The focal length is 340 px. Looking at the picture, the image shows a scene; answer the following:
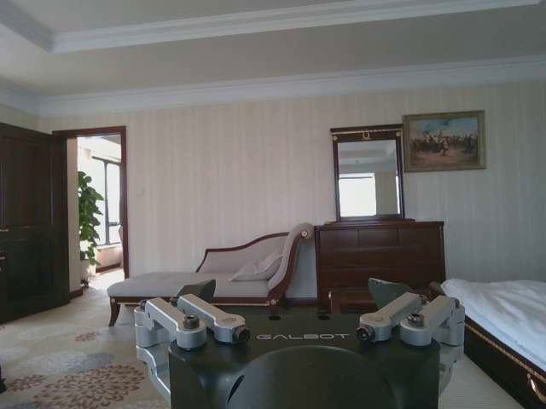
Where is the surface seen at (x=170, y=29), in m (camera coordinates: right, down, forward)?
(-0.828, -1.436, 2.671)

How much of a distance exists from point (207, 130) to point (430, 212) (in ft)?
8.215

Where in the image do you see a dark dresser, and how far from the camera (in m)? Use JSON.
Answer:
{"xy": [380, 260], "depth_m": 3.021}

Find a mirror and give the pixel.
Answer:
(366, 175)

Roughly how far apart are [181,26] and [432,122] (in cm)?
255.7

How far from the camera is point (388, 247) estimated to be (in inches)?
118.76

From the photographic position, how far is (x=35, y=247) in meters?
3.461

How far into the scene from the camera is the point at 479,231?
3.381 m

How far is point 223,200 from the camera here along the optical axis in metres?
3.648

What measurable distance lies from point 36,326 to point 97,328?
61.1cm

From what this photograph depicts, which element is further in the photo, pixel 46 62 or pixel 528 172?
pixel 528 172

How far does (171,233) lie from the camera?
3.684m

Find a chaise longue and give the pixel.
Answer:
[212, 272]

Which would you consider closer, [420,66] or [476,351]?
[476,351]

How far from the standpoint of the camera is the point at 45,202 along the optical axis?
3.575m

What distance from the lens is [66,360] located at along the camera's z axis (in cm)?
231.1

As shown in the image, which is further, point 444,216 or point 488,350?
point 444,216

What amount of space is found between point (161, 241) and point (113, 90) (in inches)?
67.96

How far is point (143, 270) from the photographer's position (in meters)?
3.694

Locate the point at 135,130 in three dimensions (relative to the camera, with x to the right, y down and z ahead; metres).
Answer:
(-1.549, -0.874, 3.750)
